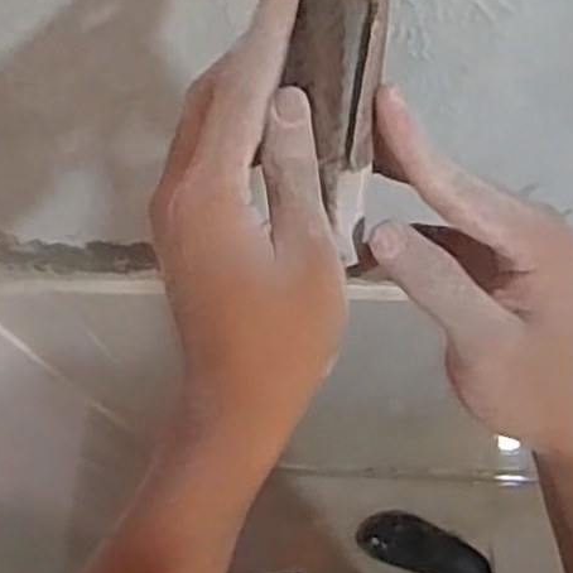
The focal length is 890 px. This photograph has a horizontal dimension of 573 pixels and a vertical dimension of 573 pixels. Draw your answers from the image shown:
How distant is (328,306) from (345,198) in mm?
43

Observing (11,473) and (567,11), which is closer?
(567,11)

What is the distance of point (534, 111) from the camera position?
1.867 ft

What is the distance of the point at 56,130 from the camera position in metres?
0.615

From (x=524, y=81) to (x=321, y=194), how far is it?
0.817 feet

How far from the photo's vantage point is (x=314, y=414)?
187.6 cm

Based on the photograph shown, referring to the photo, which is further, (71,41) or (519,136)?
(519,136)

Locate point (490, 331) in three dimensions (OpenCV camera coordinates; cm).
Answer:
(7.7, 1.7, 33.2)

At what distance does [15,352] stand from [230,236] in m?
0.761

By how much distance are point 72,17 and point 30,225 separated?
0.322 meters

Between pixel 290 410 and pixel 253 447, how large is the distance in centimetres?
2.1

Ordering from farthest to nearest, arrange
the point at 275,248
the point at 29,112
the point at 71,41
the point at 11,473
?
the point at 11,473, the point at 29,112, the point at 71,41, the point at 275,248

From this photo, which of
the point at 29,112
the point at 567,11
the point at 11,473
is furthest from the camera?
the point at 11,473

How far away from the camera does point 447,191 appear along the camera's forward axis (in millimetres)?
325

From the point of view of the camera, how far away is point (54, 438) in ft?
3.606

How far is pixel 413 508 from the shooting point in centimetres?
187.5

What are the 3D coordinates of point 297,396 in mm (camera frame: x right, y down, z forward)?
(4, 42, 341)

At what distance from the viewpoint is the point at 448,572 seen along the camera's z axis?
1.778 m

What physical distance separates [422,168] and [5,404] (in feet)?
2.570

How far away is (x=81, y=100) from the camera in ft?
1.884

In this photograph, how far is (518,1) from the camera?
0.470 metres

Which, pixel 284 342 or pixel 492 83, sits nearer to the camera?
pixel 284 342

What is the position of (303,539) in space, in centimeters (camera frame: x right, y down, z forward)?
(3.7, 53.8, 187.9)
